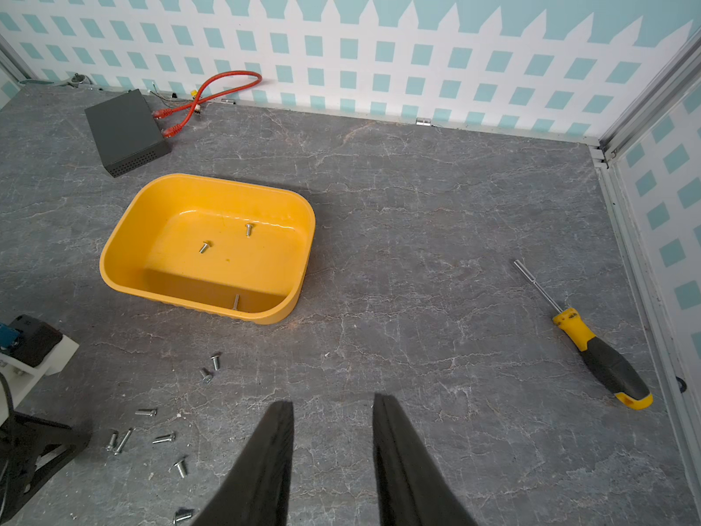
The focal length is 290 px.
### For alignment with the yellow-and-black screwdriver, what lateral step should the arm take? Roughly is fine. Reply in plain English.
Close to 30 cm to the right.

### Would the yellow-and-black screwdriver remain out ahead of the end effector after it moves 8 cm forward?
yes

